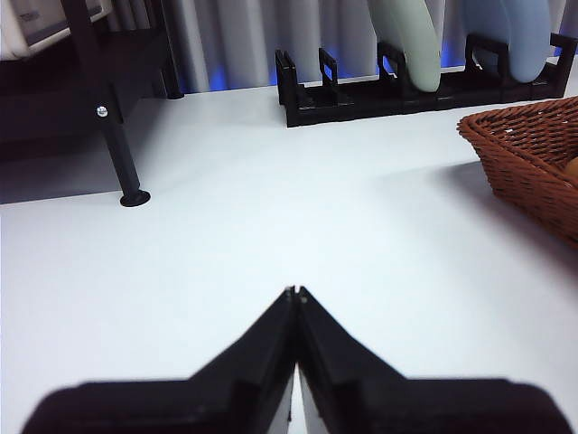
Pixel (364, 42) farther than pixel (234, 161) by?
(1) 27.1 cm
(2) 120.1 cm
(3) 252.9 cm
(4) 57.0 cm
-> 1
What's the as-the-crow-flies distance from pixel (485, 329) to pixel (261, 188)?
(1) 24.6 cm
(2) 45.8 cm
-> 1
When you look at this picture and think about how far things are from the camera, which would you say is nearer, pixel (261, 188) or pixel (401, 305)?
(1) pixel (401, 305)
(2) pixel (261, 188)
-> 1
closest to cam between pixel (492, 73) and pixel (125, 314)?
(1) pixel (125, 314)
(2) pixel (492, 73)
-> 1
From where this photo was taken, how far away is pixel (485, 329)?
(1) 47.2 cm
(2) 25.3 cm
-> 2
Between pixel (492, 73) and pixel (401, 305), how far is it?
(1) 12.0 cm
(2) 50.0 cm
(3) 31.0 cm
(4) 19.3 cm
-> 2
